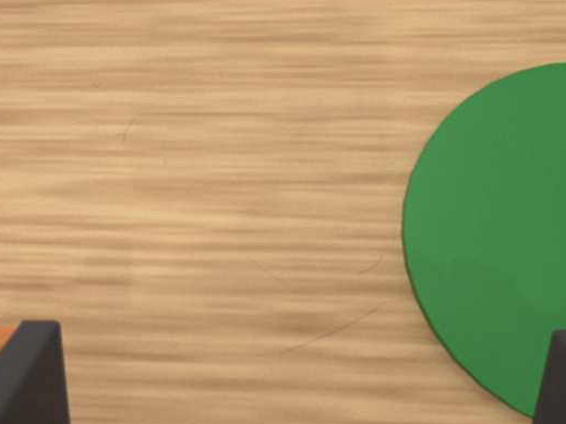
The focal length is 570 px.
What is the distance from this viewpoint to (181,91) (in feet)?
0.528

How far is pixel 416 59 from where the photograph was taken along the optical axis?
16.4cm

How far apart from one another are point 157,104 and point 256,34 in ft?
0.116

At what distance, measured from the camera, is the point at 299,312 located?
0.468ft

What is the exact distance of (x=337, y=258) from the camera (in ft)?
0.482

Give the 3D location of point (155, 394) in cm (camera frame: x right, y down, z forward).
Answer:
(-3.1, 4.5, 13.7)

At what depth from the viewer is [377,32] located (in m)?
0.166

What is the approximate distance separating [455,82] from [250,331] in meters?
0.088

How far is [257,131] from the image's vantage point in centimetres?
15.7

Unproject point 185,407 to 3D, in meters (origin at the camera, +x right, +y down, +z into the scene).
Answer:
(-0.024, 0.048, 0.136)

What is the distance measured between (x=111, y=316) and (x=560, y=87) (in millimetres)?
131

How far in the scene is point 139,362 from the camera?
139mm

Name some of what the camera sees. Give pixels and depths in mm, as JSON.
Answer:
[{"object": "coaster", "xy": [560, 222], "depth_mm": 146}]

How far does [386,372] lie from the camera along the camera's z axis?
5.46 inches

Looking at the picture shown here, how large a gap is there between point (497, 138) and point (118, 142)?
10.1cm
